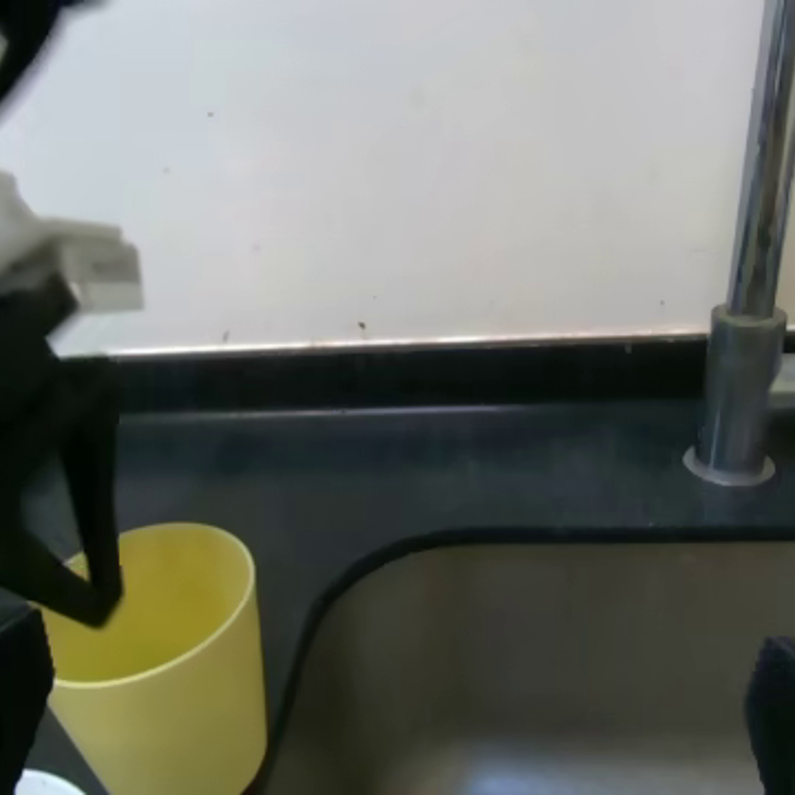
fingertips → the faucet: 338 millimetres
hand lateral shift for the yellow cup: Left: 70 millimetres
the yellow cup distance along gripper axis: 71 millimetres
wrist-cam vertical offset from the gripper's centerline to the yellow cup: Down: 92 millimetres
